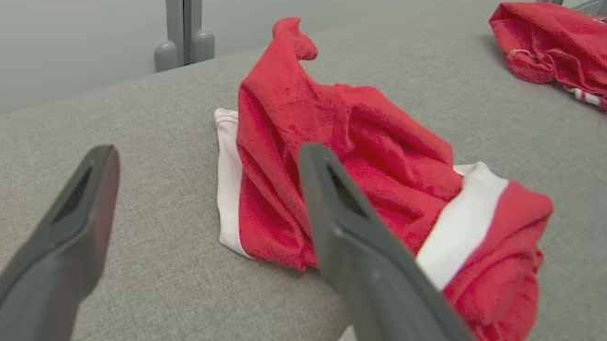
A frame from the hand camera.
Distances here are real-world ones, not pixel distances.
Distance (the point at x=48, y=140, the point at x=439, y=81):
35.4 centimetres
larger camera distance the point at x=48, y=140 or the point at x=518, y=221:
The point at x=48, y=140
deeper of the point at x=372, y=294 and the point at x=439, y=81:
The point at x=439, y=81
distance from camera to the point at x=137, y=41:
65.9 centimetres
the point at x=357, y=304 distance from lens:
7.9 centimetres
